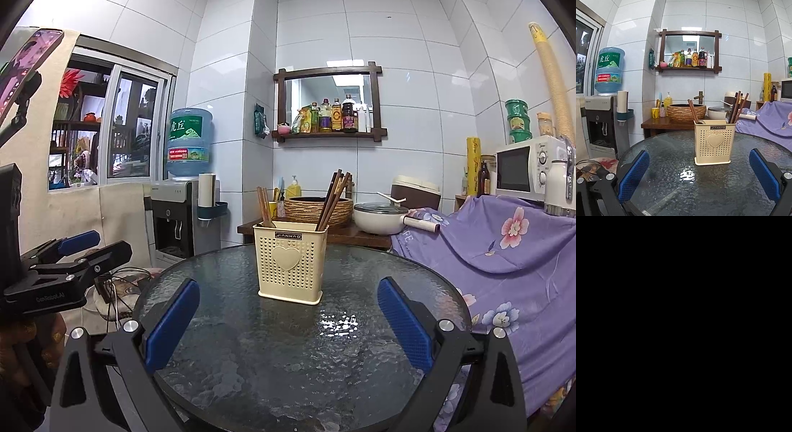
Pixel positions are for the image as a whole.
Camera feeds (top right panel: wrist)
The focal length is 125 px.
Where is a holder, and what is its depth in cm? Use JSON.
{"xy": [714, 142], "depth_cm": 41.7}
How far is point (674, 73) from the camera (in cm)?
140.6
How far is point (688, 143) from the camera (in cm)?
64.1
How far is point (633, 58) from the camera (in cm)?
96.5
